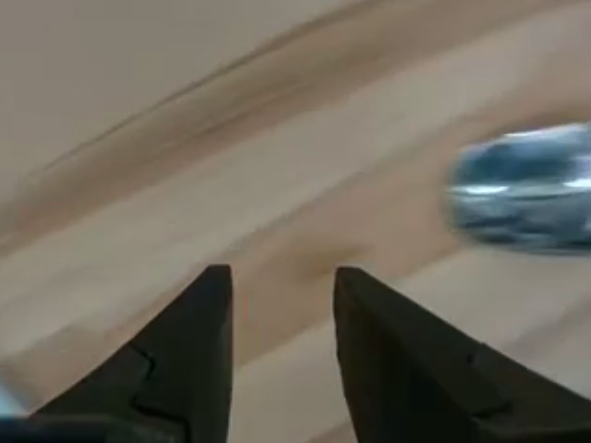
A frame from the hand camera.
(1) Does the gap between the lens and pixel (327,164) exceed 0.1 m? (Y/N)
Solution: Y
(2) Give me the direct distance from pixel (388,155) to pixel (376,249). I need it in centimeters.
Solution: 3.0 cm
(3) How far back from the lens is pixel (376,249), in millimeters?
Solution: 180 mm
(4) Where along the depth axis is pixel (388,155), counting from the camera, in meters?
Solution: 0.165 m
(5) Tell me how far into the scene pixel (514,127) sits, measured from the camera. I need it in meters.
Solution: 0.172 m
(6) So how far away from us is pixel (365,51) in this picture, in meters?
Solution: 0.149 m
